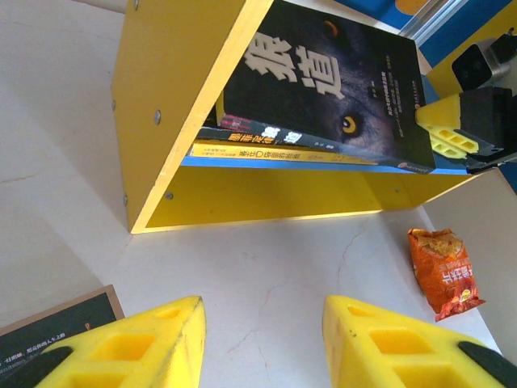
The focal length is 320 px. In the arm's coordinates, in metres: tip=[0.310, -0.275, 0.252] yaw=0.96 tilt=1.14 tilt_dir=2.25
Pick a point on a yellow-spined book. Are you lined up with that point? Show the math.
Yellow-spined book: pixel (202, 149)
Going straight down, the gripper lands at: (120, 378)
Error right in the picture ≈ -0.002 m
Error up in the picture ≈ 0.125 m
Picture right, in the arm's axes = (cos(yaw), sin(yaw)) = (cos(0.96), sin(0.96)) = (0.574, 0.819)
Picture up, in the arm's axes = (-sin(yaw), cos(yaw)) = (-0.819, 0.574)
Move = error right × picture right + error up × picture up = -0.002 × (0.574, 0.819) + 0.125 × (-0.819, 0.574) = (-0.104, 0.070) m
Target = tip + move = (0.310, -0.275) + (-0.104, 0.070) = (0.206, -0.205) m
Distance to move = √((-0.104)² + 0.070²) = 0.125 m
Lined up (within 0.02 m)? 0.125 ≥ 0.02, so no
